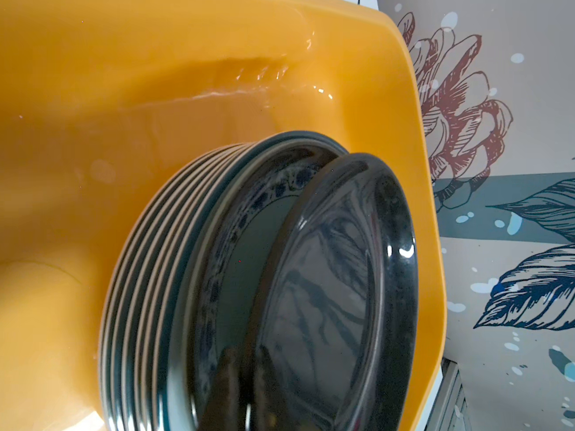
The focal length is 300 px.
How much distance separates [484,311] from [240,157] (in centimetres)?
51.6

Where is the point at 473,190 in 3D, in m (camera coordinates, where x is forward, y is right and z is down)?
(0.447, 0.246, -0.035)

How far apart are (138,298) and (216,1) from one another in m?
0.103

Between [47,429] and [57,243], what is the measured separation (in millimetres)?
70

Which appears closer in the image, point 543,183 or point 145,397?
point 145,397

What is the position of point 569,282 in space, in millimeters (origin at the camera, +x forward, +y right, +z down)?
(424, 334, 73)

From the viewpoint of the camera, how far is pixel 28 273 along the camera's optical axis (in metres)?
0.106

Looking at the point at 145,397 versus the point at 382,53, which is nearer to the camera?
the point at 145,397

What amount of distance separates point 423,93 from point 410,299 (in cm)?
33.6

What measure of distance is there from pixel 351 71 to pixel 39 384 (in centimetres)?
25.7

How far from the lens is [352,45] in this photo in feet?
0.662

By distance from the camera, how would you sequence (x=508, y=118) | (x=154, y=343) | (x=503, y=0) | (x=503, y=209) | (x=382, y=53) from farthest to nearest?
(x=503, y=209) > (x=508, y=118) > (x=503, y=0) > (x=382, y=53) > (x=154, y=343)

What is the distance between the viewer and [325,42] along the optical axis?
182 mm

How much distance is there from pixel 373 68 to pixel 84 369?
0.827ft

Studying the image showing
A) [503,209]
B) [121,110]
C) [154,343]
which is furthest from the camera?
[503,209]

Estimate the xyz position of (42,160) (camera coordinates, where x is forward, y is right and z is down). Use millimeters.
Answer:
(107, -101, -21)

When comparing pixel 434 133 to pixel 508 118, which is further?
pixel 434 133

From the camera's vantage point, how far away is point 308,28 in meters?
0.154

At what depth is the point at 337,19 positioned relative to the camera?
0.158 metres

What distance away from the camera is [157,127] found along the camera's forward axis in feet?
0.474

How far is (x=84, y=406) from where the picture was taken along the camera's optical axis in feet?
0.406

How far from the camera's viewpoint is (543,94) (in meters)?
0.365

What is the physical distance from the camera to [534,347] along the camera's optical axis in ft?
1.579
